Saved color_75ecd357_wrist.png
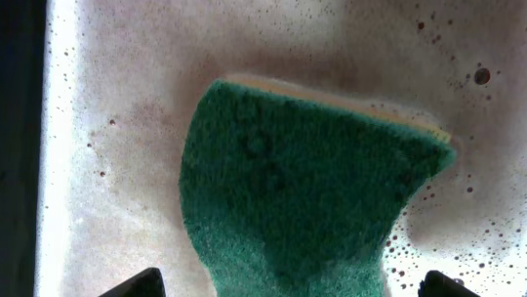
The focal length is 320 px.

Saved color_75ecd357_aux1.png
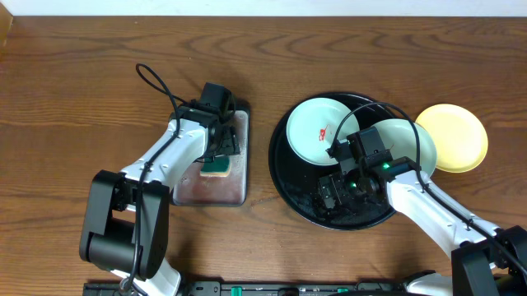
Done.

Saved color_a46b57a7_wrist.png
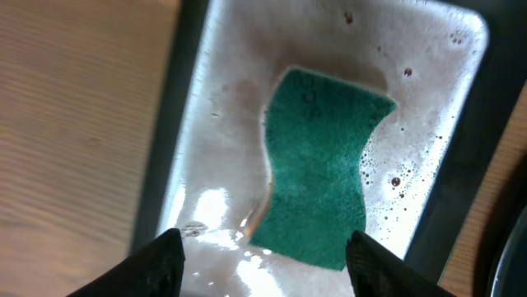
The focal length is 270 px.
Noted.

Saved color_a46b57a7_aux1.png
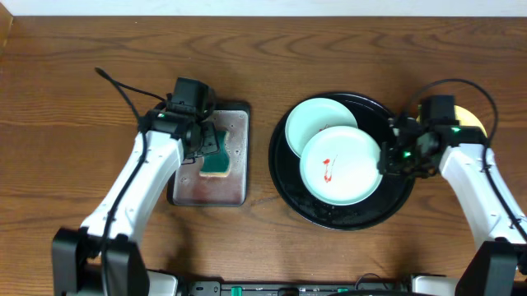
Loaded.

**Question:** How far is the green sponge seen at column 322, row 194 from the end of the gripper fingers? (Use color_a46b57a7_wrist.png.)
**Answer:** approximately 0.083 m

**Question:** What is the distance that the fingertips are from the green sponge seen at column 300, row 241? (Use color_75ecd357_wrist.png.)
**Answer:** approximately 0.017 m

